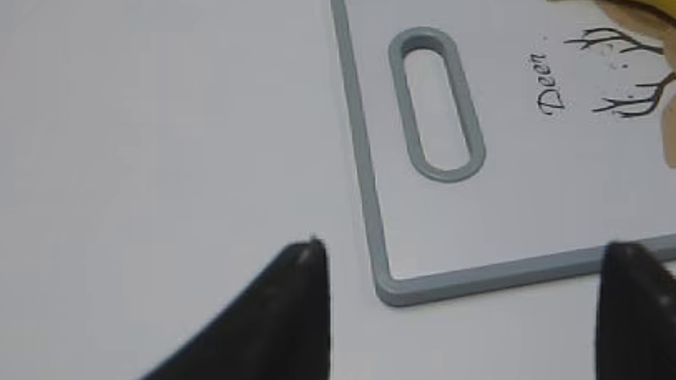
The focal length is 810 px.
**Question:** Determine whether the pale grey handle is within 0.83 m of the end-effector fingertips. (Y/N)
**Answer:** Y

